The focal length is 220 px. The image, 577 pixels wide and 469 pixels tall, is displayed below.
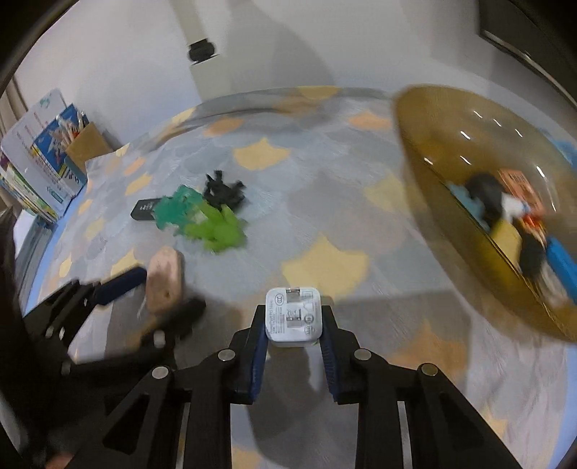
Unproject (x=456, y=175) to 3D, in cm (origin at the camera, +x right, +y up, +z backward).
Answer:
(15.4, 7.4, -15.6)

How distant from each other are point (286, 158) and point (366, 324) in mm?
170

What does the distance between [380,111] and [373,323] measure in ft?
0.862

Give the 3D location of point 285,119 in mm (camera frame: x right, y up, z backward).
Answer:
(-7, 166, -239)

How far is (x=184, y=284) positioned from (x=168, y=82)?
370mm

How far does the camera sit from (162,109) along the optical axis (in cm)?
30.8

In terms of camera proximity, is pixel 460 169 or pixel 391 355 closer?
pixel 391 355

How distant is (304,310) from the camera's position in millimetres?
103

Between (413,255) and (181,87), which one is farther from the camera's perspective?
(181,87)

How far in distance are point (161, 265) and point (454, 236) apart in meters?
0.199

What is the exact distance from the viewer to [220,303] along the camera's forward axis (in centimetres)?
14.4

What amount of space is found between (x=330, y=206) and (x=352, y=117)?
0.157 m

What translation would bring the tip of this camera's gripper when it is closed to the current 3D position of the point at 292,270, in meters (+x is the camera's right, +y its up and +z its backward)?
(0.000, 0.026, -0.018)

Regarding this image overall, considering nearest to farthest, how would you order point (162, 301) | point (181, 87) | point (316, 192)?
1. point (162, 301)
2. point (316, 192)
3. point (181, 87)

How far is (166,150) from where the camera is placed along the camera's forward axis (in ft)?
0.829

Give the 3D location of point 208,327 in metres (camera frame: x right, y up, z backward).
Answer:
(-0.056, -0.050, -0.137)

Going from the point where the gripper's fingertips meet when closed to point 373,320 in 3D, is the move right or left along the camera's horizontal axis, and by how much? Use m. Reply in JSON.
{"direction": "right", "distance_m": 0.048}

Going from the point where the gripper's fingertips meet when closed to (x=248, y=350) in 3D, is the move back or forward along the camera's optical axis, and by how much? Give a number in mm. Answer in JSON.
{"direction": "back", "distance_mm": 47}

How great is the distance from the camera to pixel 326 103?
24.0 cm

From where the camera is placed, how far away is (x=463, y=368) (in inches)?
3.60

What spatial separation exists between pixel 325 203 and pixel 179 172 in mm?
170

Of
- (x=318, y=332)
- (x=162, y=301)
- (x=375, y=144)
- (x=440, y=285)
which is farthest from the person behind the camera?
(x=375, y=144)

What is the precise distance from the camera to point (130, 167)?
0.296 metres

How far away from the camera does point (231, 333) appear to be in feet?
0.435

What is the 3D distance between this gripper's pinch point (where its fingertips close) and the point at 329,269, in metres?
0.038

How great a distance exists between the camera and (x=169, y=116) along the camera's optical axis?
32.3 centimetres

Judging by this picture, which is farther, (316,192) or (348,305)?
(316,192)
